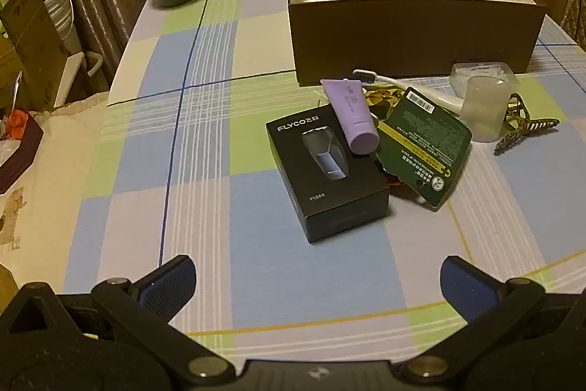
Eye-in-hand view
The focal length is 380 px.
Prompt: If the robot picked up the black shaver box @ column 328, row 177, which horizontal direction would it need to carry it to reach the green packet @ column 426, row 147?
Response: right

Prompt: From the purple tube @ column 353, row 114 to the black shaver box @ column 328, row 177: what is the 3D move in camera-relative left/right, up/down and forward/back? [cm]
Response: left by 2.4; down by 5.9; back by 1.2

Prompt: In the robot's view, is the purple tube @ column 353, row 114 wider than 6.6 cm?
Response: no

